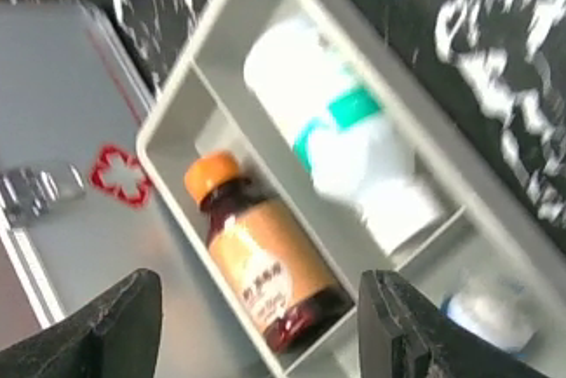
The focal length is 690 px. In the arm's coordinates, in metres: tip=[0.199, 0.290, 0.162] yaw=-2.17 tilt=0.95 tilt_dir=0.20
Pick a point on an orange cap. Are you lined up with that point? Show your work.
Orange cap: pixel (215, 169)
Where the gripper would land, going straight down: (548, 176)
Offset right in the picture ~ -0.151 m
Offset up in the picture ~ -0.017 m
Picture right, in the arm's axes = (cos(yaw), sin(yaw)) = (cos(-2.17), sin(-2.17)) = (-0.564, -0.826)
Picture up, in the arm's axes = (-sin(yaw), cos(yaw)) = (0.826, -0.564)
Move = offset right * picture right + offset up * picture up = -0.151 * (-0.564, -0.826) + (-0.017) * (0.826, -0.564) = (0.071, 0.134) m
Target = tip + move = (0.199, 0.290) + (0.071, 0.134) = (0.270, 0.424) m
Length of the move = sqrt(0.071**2 + 0.134**2) = 0.152 m
Lined up (within 0.02 m)? 0.152 >= 0.02, so no
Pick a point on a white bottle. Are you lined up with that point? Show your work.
White bottle: pixel (319, 105)
Where the gripper would land, going straight down: (548, 176)
Offset right in the picture ~ -0.075 m
Offset up in the picture ~ 0.023 m
Picture right, in the arm's axes = (cos(yaw), sin(yaw)) = (cos(-2.17), sin(-2.17)) = (-0.564, -0.826)
Picture up, in the arm's axes = (-sin(yaw), cos(yaw)) = (0.826, -0.564)
Move = offset right * picture right + offset up * picture up = -0.075 * (-0.564, -0.826) + 0.023 * (0.826, -0.564) = (0.061, 0.049) m
Target = tip + move = (0.199, 0.290) + (0.061, 0.049) = (0.260, 0.339) m
Length of the move = sqrt(0.061**2 + 0.049**2) = 0.078 m
Lined up (within 0.02 m)? 0.078 >= 0.02, so no
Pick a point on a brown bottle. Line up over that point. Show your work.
Brown bottle: pixel (291, 297)
Where the gripper would land, going straight down: (548, 176)
Offset right in the picture ~ -0.091 m
Offset up in the picture ~ -0.063 m
Picture right, in the arm's axes = (cos(yaw), sin(yaw)) = (cos(-2.17), sin(-2.17)) = (-0.564, -0.826)
Picture up, in the arm's axes = (-sin(yaw), cos(yaw)) = (0.826, -0.564)
Move = offset right * picture right + offset up * picture up = -0.091 * (-0.564, -0.826) + (-0.063) * (0.826, -0.564) = (-0.001, 0.111) m
Target = tip + move = (0.199, 0.290) + (-0.001, 0.111) = (0.198, 0.401) m
Length of the move = sqrt((-0.001)**2 + 0.111**2) = 0.111 m
Lined up before moving (within 0.02 m)? 0.111 >= 0.02, so no
